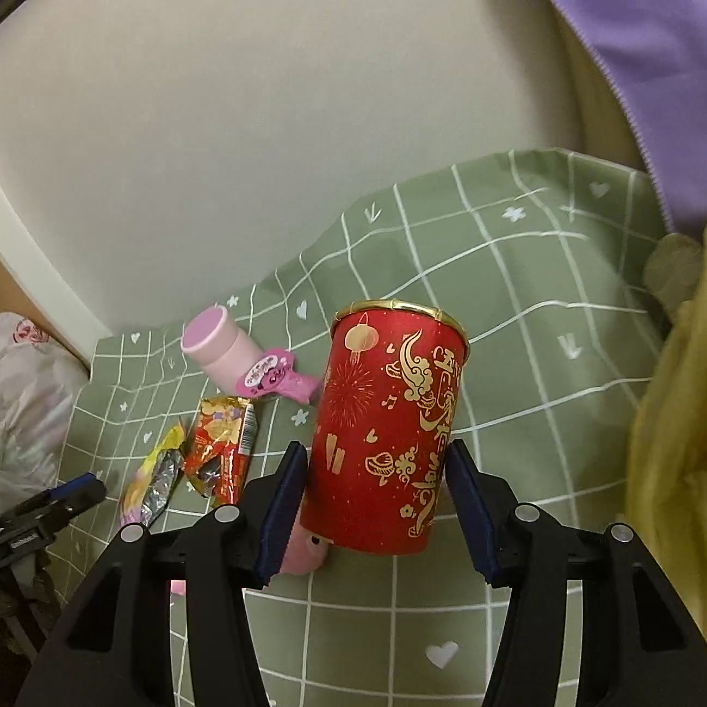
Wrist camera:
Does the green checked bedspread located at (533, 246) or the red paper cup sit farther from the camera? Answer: the green checked bedspread
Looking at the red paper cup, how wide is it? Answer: 1.8 inches
